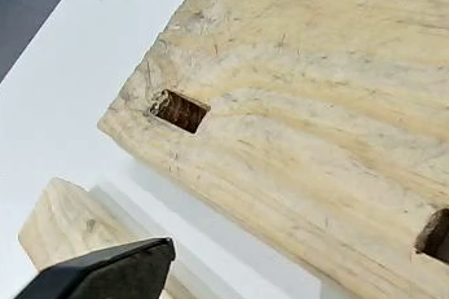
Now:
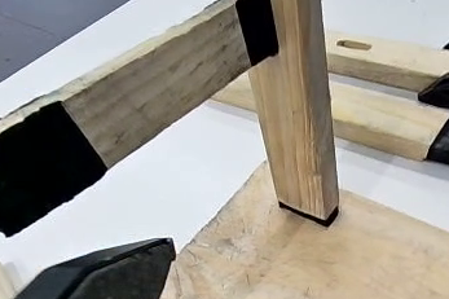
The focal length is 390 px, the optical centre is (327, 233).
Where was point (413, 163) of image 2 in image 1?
out of view
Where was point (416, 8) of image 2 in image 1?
out of view
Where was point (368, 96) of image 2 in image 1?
out of view
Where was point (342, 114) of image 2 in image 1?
out of view
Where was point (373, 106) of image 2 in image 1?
out of view
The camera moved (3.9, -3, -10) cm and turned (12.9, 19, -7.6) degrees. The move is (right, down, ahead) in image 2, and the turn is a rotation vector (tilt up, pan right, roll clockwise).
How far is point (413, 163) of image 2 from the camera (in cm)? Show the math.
Match in image 1: out of view, so can't triangulate
Depth ~ 29.2 cm
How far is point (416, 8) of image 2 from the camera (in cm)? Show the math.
Match in image 1: out of view, so can't triangulate
Depth ~ 41.4 cm
